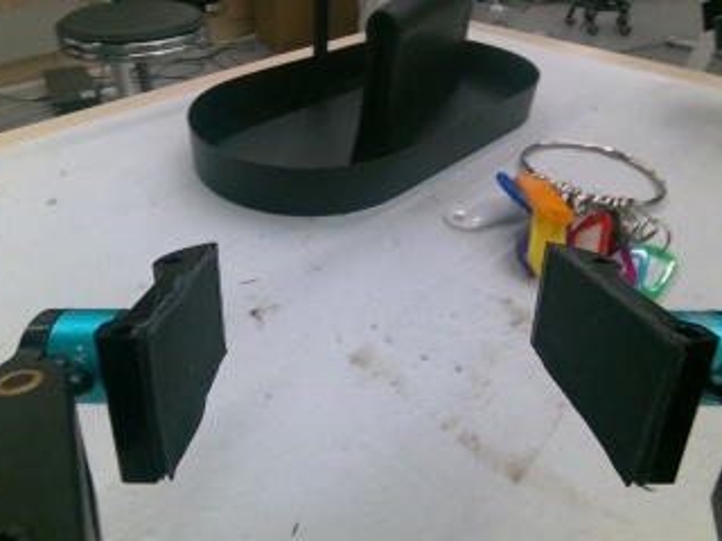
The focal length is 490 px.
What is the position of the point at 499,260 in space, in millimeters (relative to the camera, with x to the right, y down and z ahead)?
(70, -5, 253)

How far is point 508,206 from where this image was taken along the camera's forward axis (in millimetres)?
291

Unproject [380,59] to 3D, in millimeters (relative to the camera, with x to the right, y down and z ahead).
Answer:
(10, -113, 263)

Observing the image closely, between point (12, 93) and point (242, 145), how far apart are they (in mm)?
2194

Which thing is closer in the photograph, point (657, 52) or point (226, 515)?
point (226, 515)

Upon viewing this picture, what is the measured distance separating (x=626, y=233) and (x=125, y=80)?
6.106ft

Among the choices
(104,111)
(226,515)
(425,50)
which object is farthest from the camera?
(104,111)

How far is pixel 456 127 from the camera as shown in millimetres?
308

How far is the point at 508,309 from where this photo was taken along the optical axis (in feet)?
0.739

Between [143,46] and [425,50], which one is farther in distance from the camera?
[143,46]

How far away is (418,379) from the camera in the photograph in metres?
0.193

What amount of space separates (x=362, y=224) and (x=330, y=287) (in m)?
0.054

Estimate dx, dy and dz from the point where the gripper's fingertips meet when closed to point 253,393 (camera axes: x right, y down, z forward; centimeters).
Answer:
(-4.4, 3.9, 7.0)

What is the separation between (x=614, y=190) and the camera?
0.313m

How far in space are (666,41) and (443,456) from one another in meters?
3.476

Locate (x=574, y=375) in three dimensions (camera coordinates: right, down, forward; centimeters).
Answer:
(3.9, 1.9, 9.3)

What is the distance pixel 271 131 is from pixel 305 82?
7.2cm

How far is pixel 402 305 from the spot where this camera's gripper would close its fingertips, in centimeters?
11.1

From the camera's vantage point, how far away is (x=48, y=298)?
21.4cm

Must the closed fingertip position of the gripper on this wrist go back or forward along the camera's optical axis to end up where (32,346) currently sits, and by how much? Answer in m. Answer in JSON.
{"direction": "back", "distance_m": 0.037}

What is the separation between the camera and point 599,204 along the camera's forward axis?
281 millimetres

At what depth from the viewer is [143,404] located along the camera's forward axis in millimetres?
72

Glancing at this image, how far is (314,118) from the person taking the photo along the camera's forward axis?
0.373 m

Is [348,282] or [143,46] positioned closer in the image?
[348,282]

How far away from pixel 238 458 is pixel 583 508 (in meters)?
0.113

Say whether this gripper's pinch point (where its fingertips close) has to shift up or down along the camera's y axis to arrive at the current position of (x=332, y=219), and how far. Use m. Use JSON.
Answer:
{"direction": "up", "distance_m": 0.036}

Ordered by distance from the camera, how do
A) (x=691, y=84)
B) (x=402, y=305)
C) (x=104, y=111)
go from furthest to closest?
(x=691, y=84), (x=104, y=111), (x=402, y=305)
